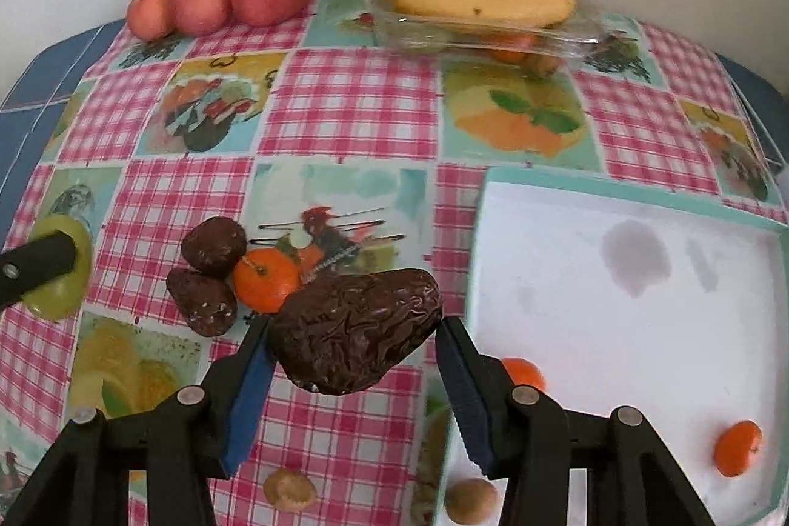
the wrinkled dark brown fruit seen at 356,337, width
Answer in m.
0.04 meters

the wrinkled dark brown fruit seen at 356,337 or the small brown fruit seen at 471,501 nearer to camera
the wrinkled dark brown fruit

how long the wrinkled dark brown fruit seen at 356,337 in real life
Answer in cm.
6 centimeters

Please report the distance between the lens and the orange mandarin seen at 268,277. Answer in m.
0.19 meters

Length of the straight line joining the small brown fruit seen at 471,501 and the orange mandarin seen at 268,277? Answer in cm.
15 centimeters

